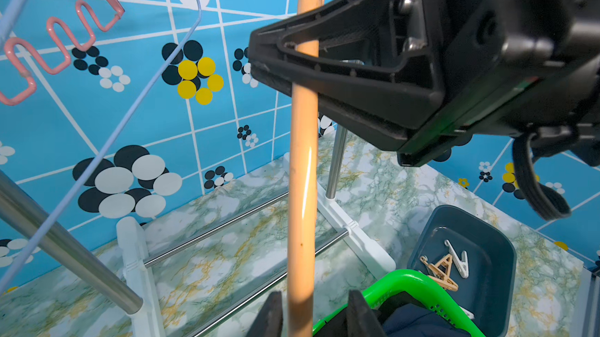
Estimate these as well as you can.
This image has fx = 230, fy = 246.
The approach depth from the fingertips to the green basket at (404, 280) is about 8 inches.
The left/right displacement of the green basket at (404, 280) relative to the tool tip is 6 inches right.
